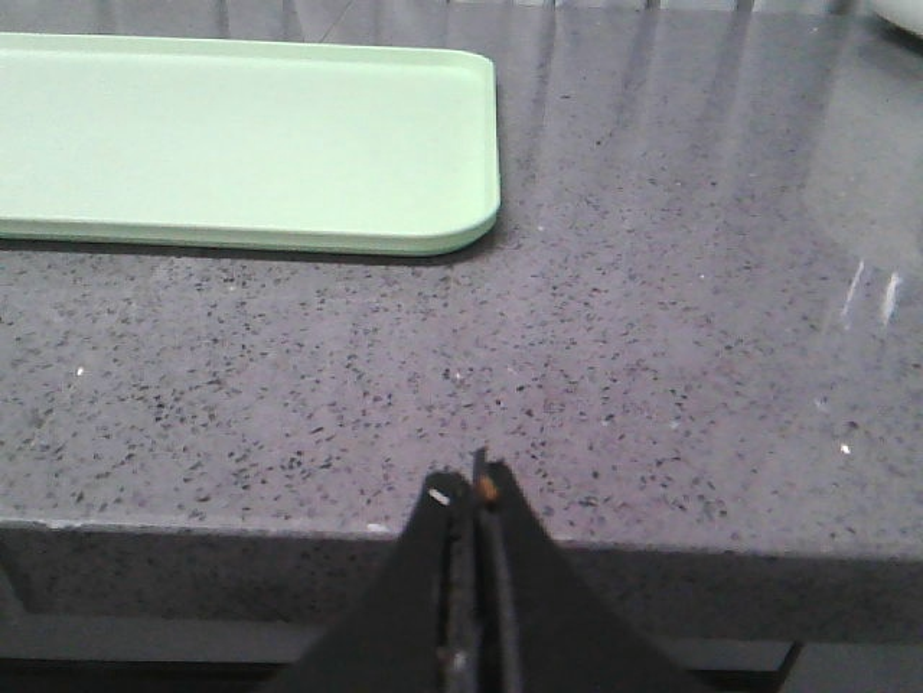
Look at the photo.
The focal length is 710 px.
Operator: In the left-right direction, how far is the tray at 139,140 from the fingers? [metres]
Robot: left 0.163 m
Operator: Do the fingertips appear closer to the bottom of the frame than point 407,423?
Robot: yes
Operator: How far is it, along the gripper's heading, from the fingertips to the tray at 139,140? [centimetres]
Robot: about 26.7 cm
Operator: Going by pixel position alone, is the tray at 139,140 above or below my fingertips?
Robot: above
